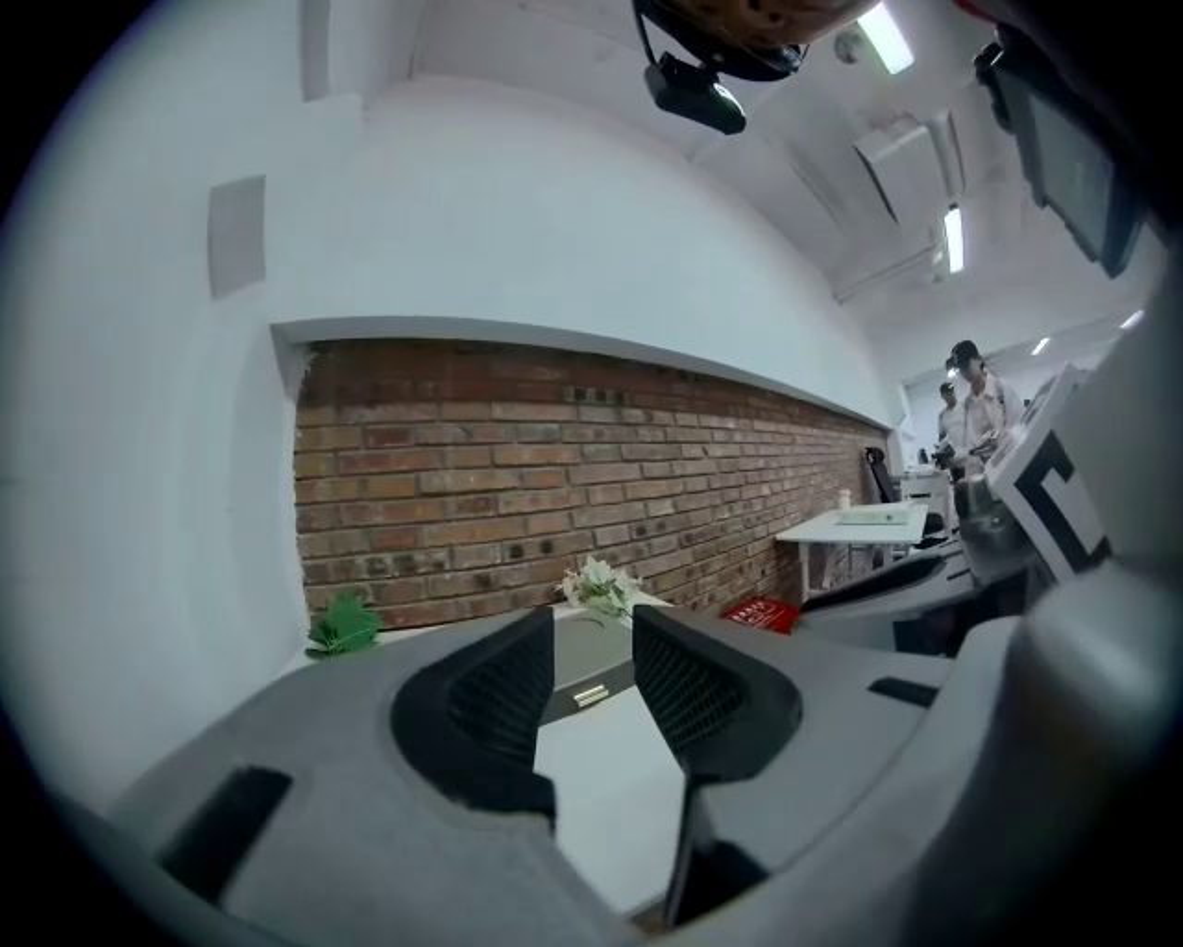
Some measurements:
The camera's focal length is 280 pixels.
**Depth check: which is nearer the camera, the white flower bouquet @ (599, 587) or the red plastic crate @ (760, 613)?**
The white flower bouquet.

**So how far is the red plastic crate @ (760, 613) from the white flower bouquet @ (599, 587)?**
27.0 inches.

